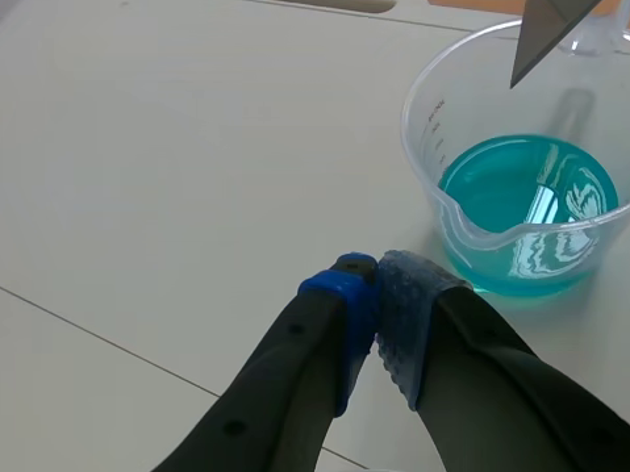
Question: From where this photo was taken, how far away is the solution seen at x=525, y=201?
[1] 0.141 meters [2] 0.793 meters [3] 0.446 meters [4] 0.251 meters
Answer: 4

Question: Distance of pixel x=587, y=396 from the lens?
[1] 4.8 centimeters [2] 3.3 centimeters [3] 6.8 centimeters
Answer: 3

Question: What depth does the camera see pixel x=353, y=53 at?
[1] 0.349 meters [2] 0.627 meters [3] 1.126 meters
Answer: 1

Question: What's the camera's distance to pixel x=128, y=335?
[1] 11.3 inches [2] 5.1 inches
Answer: 1

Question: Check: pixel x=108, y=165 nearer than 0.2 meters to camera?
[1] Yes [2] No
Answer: 2

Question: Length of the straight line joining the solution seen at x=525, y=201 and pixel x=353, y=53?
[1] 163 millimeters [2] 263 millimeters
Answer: 1

